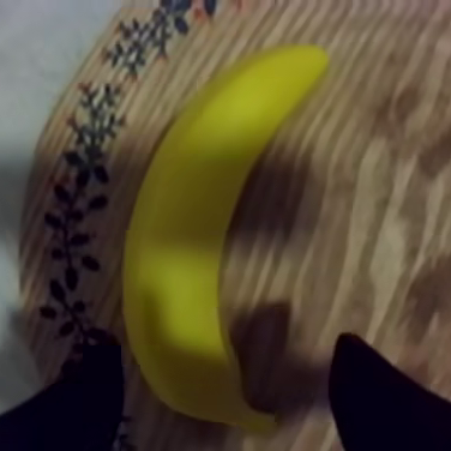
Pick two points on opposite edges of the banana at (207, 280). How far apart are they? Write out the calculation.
Physical size ≈ 14.1 cm
Edge pixels: (188, 414), (240, 63)
Size in pixels = sqrt((240 - 188)^2 + (414 - 63)^2) = 355 px
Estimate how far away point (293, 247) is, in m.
0.19
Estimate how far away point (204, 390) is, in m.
0.17
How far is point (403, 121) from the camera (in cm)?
18.4
